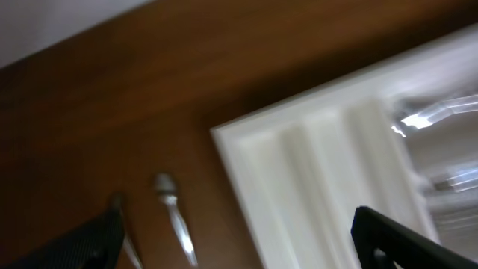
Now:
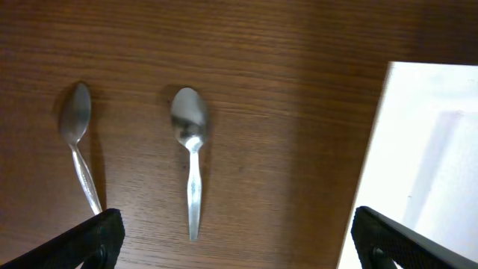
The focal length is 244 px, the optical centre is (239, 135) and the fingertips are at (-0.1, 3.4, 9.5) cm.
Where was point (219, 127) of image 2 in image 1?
[183, 188]
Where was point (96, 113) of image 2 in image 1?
[125, 205]
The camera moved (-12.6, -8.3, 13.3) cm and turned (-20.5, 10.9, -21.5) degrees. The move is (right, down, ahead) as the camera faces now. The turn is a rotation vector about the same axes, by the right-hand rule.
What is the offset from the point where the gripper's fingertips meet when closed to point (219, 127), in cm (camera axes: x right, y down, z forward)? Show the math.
In image 1: (183, 188)
Lens distortion: small
Without the rotation = (183, 188) rotated by (20.5, -10.9, 21.5) degrees = (132, 67)
Shift in x = 132 − 219 = -87 px
Pixels from centre = 132 − 239 = -107 px
Depth = (focal length × move right − pixels from centre × move ahead) ÷ shift = (244 × (-12.6) − (-107) × 13.3) ÷ (-87) = (-3074.4 − (-1423.1)) ÷ (-87) = -1651.3 ÷ (-87) = 19.0 cm
Right of the camera = (x − centre x) × depth ÷ focal length = (219 − 239) × 19.0 ÷ 244 = -1.6 cm
Down from the camera = (y − centre y) × depth ÷ focal length = (127 − 135) × 19.0 ÷ 244 = -0.6 cm
Offset = (right, down, depth) − fingertips = (-1.6, -0.6, 19.0) − (-0.1, 3.4, 9.5) = (-1.5, -4.0, 9.5) cm
Between the fingers? no
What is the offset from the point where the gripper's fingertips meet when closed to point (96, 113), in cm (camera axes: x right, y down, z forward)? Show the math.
In image 1: (125, 205)
Lens distortion: small
Without the rotation = (125, 205) rotated by (20.5, -10.9, 21.5) degrees = (60, 59)
Shift in y = 59 − 113 = -54 px
Pixels from centre = 59 − 135 = -76 px
Depth = (focal length × move down − pixels from centre × move ahead) ÷ shift = (244 × (-8.3) − (-76) × 13.3) ÷ (-54) = (-2025.2 − (-1010.8)) ÷ (-54) = -1014.4 ÷ (-54) = 18.8 cm
Right of the camera = (x − centre x) × depth ÷ focal length = (96 − 239) × 18.8 ÷ 244 = -11.0 cm
Down from the camera = (y − centre y) × depth ÷ focal length = (113 − 135) × 18.8 ÷ 244 = -1.7 cm
Offset = (right, down, depth) − fingertips = (-11.0, -1.7, 18.8) − (-0.1, 3.4, 9.5) = (-10.9, -5.1, 9.3) cm
Between the fingers? no
